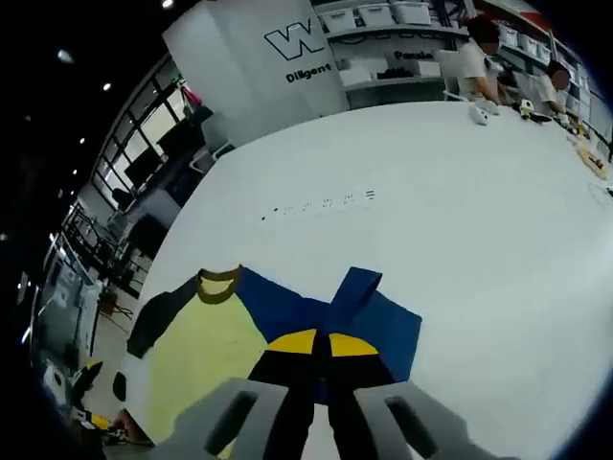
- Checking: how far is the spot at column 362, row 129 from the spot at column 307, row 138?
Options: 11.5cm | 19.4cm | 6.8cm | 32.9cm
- 19.4cm
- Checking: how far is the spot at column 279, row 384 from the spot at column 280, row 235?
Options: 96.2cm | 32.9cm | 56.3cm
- 32.9cm
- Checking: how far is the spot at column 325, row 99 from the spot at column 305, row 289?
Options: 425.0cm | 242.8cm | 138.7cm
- 242.8cm
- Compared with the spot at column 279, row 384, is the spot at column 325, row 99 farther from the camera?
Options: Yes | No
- Yes
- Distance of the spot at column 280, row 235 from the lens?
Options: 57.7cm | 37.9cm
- 37.9cm
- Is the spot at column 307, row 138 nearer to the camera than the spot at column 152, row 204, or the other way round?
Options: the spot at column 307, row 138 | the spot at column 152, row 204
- the spot at column 307, row 138
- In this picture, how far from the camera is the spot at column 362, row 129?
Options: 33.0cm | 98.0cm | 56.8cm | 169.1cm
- 56.8cm
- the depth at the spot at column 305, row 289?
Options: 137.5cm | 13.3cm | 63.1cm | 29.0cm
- 29.0cm
